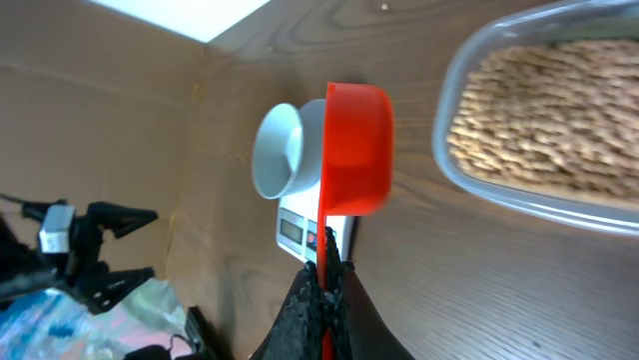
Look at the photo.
<question>The point at 185,186 from the point at 462,166, distance in centimetres?</question>
<answer>96.8 centimetres</answer>
<question>In terms of distance to the camera, which is greater: the point at 342,176 or the point at 196,74?</question>
<answer>The point at 196,74</answer>
<question>how far between the point at 562,165 and the point at 342,176
Report lengths in centimetres.</question>
<answer>16.8 centimetres</answer>
